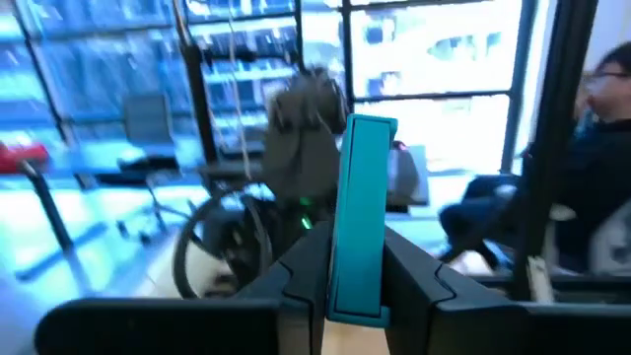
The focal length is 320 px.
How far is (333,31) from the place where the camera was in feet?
10.126

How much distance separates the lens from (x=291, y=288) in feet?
0.206

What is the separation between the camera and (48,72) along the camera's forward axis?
3.281m

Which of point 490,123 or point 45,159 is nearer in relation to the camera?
point 45,159

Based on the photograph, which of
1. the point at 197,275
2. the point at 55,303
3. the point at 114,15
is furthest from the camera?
the point at 114,15

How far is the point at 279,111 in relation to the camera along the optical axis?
0.340m

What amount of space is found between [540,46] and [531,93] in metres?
0.412

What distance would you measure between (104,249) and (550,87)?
120.21 inches

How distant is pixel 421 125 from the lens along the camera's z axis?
3.377 m

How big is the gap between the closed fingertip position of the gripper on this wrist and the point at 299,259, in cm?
3.7

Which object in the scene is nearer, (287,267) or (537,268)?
(287,267)

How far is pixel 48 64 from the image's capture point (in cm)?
325.2

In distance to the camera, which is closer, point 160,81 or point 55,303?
point 55,303

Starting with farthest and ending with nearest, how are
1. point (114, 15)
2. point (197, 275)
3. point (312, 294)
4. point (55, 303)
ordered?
point (114, 15) > point (55, 303) > point (197, 275) > point (312, 294)

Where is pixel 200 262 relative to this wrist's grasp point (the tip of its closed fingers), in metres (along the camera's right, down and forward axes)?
(-0.220, 0.127, 0.457)

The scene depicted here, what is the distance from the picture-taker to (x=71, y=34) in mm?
3154

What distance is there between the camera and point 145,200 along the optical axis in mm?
3311

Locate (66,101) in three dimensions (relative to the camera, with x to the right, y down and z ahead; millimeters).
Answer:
(-2703, -854, 3386)

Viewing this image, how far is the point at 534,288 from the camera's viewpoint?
1.756 ft

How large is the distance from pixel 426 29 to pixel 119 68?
311.1cm

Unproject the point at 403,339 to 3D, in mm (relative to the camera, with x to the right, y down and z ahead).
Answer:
(22, 40, 80)

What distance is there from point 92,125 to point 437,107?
3723 mm

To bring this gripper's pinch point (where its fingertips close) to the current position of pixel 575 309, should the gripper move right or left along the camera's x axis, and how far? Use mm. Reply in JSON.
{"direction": "right", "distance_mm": 18}

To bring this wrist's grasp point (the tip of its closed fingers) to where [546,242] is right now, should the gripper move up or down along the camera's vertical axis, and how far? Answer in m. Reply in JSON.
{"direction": "down", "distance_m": 0.084}

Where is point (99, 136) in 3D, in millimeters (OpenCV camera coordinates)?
(-2432, -489, 3504)

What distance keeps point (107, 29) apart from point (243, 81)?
1.448 meters

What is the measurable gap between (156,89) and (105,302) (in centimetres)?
380.8
